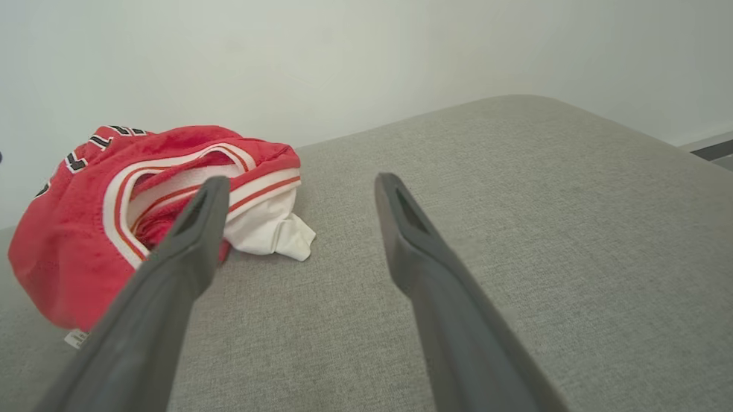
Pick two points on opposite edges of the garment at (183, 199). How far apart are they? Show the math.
Actual size: about 21.2 cm
Endpoints: (8, 257), (299, 161)
Apparent size = sqrt((299 - 8)^2 + (257 - 161)^2) = 306 px
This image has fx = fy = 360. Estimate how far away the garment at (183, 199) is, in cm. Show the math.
Depth = focal length * actual size / apparent size = 360 * 21.2 / 306 = 24.9 cm
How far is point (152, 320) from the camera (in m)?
0.07
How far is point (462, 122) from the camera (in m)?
0.43
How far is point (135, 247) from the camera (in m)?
0.23
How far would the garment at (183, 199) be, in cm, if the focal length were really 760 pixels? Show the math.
Depth = focal length * actual size / apparent size = 760 * 21.2 / 306 = 52.7 cm
